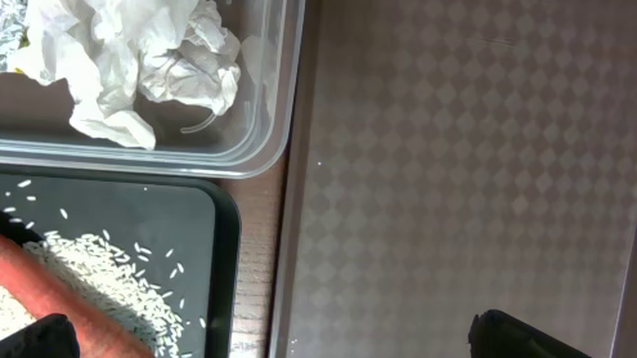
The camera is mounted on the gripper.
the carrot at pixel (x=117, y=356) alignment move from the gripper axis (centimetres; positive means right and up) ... [-8.2, -10.9]
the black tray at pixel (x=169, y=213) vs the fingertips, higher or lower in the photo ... higher
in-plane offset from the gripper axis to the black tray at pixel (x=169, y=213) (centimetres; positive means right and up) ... [-6.0, -5.1]
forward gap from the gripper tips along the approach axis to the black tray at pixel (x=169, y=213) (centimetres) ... 14.5
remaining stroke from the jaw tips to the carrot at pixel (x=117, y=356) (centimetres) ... 9.1
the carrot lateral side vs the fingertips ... left
